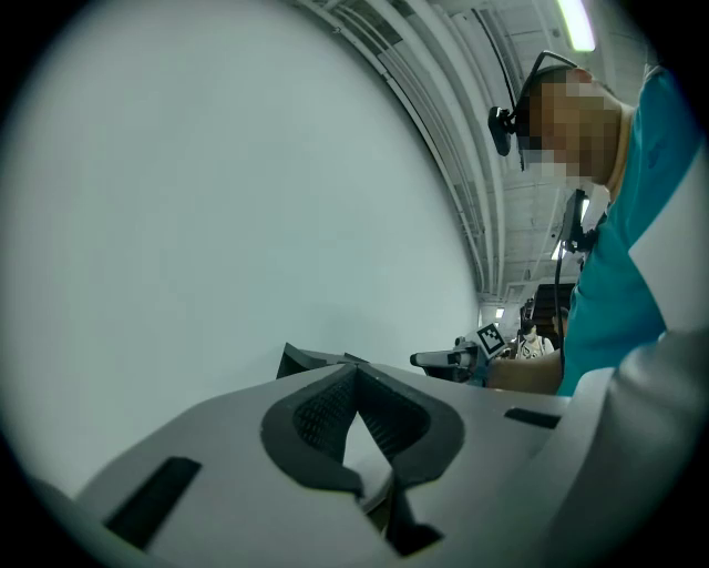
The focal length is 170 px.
the surface at column 495, row 232 camera depth = 1641mm.
range delta the surface at column 474, row 251 minus the surface at column 315, row 322 = 1548mm.
larger camera distance the surface at column 349, row 193 or the surface at column 443, row 232 = The surface at column 443, row 232.
sensor-to-surface at column 402, row 395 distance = 66mm.
the surface at column 448, row 295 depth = 1202mm.
Distance (the surface at column 474, row 251, the surface at column 443, row 232) = 1160mm.
